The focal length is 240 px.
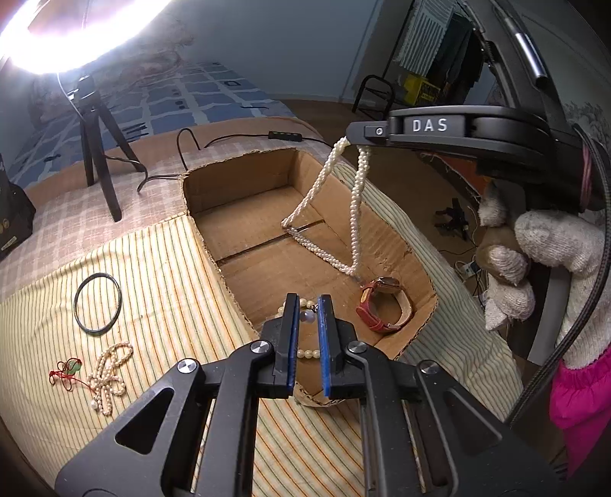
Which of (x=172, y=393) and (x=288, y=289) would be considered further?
(x=288, y=289)

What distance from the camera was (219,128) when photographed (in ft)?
1.389

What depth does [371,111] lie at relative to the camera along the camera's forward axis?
5.838 feet

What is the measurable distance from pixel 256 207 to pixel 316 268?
4.30 inches

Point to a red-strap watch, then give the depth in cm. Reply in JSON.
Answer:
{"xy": [383, 304], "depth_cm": 24.3}

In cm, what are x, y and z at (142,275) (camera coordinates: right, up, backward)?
(-17.3, -3.5, -20.2)

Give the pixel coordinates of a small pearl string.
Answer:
(108, 377)

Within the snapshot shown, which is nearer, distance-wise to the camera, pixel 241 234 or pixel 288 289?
pixel 288 289

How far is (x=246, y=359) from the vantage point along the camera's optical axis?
0.222 ft

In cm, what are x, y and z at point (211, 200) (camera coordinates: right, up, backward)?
(-11.5, 5.0, -26.6)

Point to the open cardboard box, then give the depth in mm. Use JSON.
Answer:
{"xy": [244, 179], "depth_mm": 280}

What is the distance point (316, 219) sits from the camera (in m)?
0.302

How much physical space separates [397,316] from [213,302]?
19.3 centimetres

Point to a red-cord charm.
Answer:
[66,373]

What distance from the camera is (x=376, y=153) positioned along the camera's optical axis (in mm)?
1279

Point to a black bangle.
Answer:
[98,304]

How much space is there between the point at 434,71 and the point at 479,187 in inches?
48.83

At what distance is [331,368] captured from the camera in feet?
0.225

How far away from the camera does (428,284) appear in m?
0.212

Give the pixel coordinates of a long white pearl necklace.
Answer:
(336, 213)

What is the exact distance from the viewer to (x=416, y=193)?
109.8 centimetres

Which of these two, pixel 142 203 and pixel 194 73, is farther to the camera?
pixel 194 73

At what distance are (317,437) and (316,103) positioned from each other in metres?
1.972
